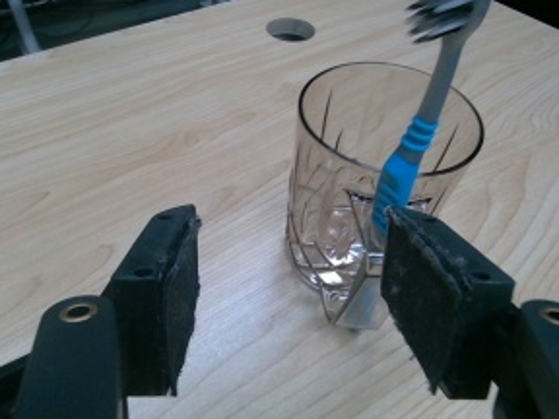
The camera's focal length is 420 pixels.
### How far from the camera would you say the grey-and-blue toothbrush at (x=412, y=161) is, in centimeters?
approximately 13.6 cm

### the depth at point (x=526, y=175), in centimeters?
approximately 31.5 cm

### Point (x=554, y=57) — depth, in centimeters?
approximately 43.4 cm

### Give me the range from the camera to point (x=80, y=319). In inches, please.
approximately 2.5 in

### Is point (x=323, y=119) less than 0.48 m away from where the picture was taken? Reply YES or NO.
YES

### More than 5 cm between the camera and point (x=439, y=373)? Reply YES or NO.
YES

